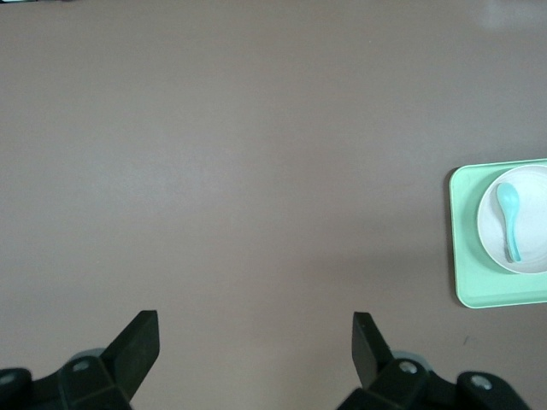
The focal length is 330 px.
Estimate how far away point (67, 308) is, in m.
0.611
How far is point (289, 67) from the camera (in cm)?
59.7
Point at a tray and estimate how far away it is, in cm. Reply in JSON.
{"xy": [485, 285], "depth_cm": 60.9}
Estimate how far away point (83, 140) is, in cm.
60.0
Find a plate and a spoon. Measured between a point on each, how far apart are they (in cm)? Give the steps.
Plate: at (528, 178), depth ≈ 59.0 cm
Spoon: at (508, 196), depth ≈ 58.4 cm
Gap in the image plane ≈ 5.2 cm
Depth gap = 59.0 - 58.4 = 0.6 cm
Distance = √(gap in the image plane² + depth gap²) = √(5.2² + 0.6²) = 5.2 cm
